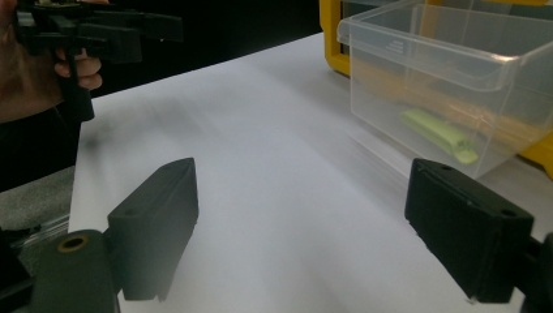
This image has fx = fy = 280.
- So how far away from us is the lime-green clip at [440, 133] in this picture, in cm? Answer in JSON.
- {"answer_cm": 17.2}
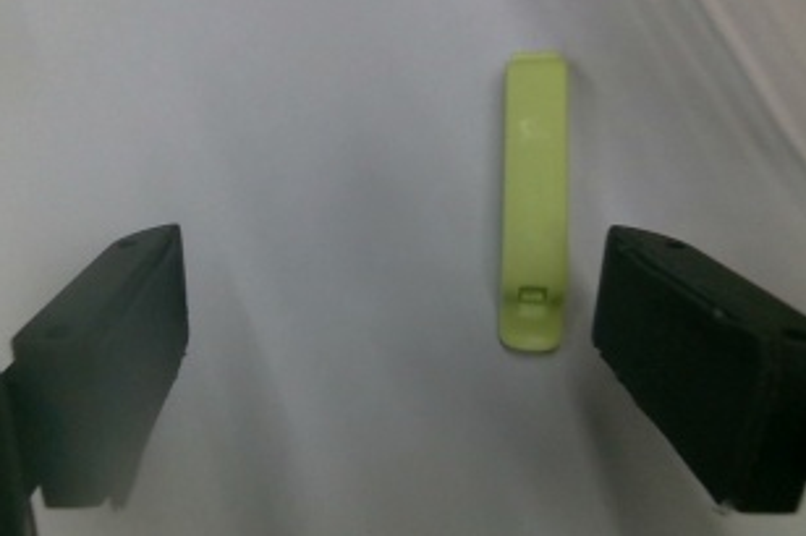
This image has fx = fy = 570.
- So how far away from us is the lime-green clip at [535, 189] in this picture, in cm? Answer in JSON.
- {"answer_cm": 12.2}
